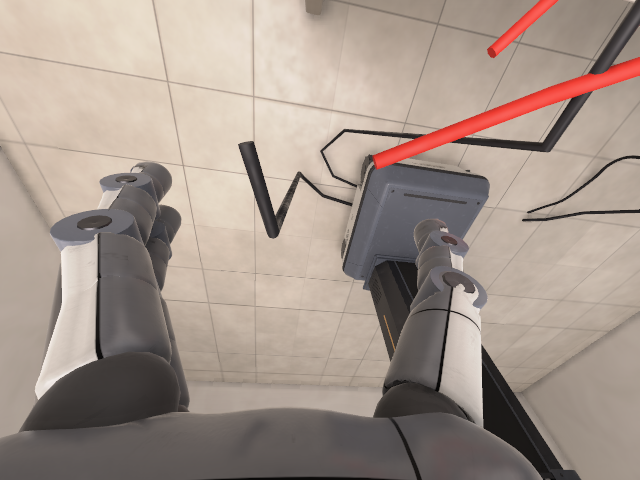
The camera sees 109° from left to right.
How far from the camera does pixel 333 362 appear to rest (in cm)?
197.0

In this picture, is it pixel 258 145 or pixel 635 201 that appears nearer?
pixel 258 145

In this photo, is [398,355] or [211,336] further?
[211,336]

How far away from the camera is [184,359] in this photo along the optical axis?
6.114ft

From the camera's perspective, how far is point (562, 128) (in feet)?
0.71

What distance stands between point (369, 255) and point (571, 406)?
8.800 feet

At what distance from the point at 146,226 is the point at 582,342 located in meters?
3.05

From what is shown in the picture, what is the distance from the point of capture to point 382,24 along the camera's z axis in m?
0.75

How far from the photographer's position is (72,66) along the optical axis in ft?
2.57

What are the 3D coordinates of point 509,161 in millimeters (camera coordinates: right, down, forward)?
(850, -352, 1021)

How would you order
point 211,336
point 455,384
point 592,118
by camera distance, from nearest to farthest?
point 455,384 < point 592,118 < point 211,336

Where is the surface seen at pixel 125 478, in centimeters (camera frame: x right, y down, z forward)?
(-2.0, 2.5, 2.4)

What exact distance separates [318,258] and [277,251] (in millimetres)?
235

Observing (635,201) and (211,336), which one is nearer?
(635,201)

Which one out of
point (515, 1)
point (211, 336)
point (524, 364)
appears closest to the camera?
point (515, 1)

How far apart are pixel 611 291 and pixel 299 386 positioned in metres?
2.50

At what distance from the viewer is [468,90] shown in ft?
2.82

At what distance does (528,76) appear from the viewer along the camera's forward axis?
84.2 centimetres

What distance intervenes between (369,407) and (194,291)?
74.12 inches

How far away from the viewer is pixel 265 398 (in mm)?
2044

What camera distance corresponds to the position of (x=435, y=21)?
0.75 meters

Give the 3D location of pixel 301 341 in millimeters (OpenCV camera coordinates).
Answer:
(-144, 791, 1772)

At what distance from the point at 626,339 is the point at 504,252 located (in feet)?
4.93
